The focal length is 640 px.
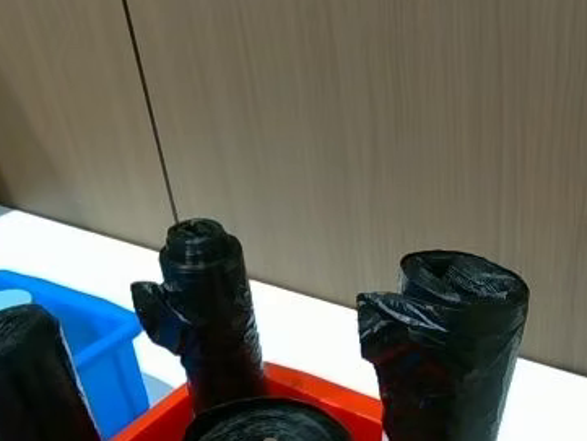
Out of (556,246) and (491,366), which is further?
(556,246)

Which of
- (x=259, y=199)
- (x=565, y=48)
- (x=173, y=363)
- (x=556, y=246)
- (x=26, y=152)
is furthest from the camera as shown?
(x=26, y=152)

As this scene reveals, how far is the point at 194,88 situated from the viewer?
0.540m

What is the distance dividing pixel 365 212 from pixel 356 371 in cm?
11.7

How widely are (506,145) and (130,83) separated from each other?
13.86 inches

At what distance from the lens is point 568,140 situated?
361mm

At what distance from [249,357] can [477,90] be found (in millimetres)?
210

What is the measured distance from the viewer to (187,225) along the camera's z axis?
11.45 inches

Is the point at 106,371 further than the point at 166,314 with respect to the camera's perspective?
Yes

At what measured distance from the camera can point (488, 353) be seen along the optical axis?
20.3cm

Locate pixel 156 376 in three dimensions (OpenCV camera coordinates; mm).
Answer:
(-103, 118, 472)

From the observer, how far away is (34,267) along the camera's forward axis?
677 mm

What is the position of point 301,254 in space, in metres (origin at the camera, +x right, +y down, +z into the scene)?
(0.007, 0.029, 0.536)

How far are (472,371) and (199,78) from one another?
391 millimetres

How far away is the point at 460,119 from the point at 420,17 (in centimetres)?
6.5

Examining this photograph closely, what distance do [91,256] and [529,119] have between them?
0.477 metres

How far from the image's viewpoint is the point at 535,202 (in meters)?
0.387

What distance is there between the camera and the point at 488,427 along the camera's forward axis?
217 millimetres

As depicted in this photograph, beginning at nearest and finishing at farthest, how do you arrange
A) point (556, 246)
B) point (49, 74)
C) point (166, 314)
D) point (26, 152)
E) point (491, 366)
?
point (491, 366) < point (166, 314) < point (556, 246) < point (49, 74) < point (26, 152)

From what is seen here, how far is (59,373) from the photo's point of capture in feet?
0.726

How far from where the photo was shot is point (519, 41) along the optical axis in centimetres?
35.8

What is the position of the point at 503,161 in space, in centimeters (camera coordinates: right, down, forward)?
(12.6, -3.5, 39.0)
